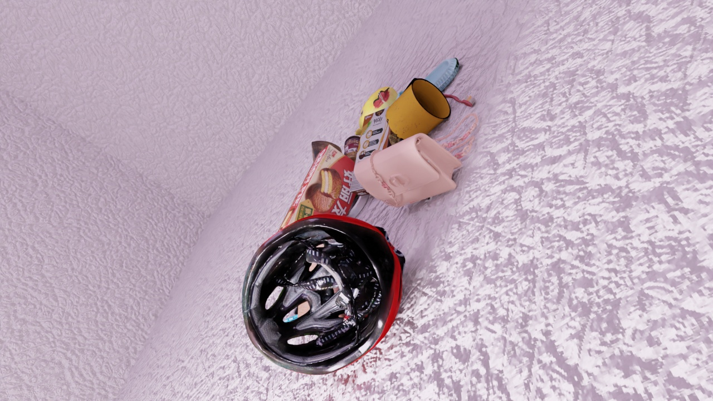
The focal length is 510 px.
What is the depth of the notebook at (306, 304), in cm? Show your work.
Endpoints: (320, 244), (304, 314)
Actual size ≈ 13.3 cm
Size in the image = √((320 − 304)² + (314 − 244)²) = 72 px
Depth = focal length × actual size / size in the image = 510 × 13.3 / 72 = 94.2 cm
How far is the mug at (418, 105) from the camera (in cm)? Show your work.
Endpoints: (439, 89), (396, 135)
Actual size ≈ 12.9 cm
Size in the image = √((439 − 396)² + (135 − 89)²) = 63 px
Depth = focal length × actual size / size in the image = 510 × 12.9 / 63 = 104.4 cm
